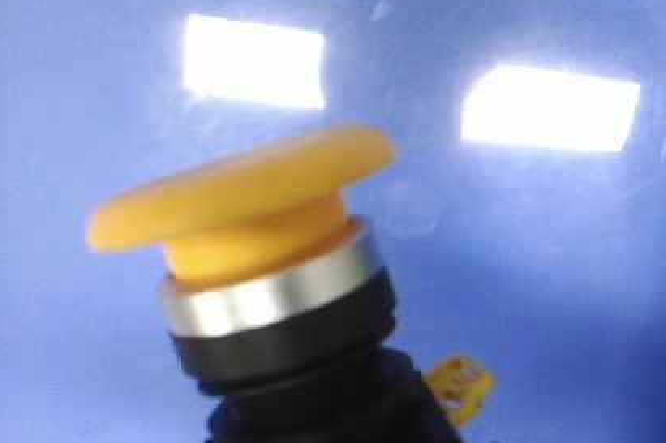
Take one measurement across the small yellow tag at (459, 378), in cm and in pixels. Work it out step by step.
Actual span ≈ 1.1 cm
Opposite edges: (448, 358), (478, 410)
Apparent span = √((478 − 448)² + (410 − 358)²) = 60 px
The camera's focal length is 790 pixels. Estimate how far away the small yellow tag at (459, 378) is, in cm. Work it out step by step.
Distance from the camera = focal length × actual span / apparent span = 790 × 1.1 / 60 = 14.5 cm
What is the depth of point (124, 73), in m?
0.17
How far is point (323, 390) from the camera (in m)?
0.10
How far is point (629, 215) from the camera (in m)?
0.17
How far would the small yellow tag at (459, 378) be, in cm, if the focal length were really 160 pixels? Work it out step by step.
Distance from the camera = focal length × actual span / apparent span = 160 × 1.1 / 60 = 2.9 cm
